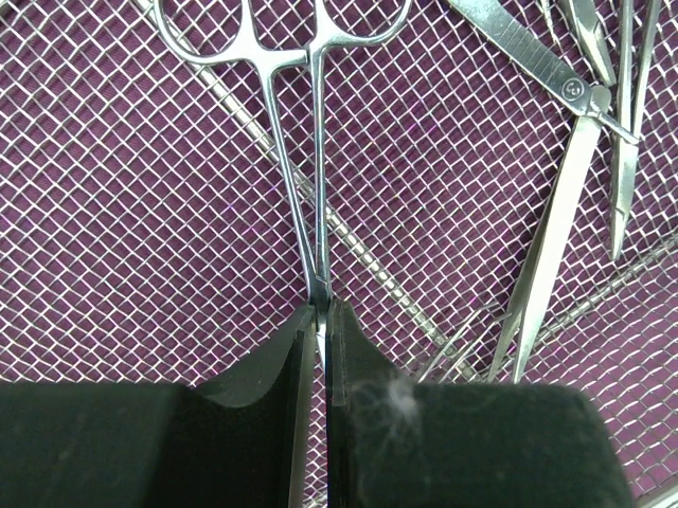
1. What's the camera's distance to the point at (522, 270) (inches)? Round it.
about 6 in
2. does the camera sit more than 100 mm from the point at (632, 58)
yes
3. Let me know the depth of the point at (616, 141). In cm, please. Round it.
about 14 cm
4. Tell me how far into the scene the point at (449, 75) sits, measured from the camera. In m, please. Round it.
about 0.13 m
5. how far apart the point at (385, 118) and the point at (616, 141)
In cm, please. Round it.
about 8 cm
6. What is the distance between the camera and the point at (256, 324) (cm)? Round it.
about 16 cm
